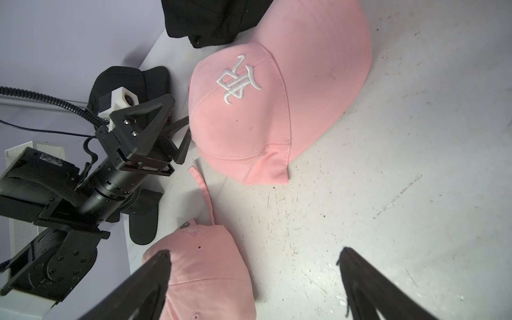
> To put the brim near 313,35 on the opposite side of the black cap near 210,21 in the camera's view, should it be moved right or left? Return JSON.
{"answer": "left"}
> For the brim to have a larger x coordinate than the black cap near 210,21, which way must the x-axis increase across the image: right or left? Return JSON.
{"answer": "right"}
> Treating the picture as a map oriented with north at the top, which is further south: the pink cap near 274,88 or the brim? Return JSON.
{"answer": "the pink cap"}
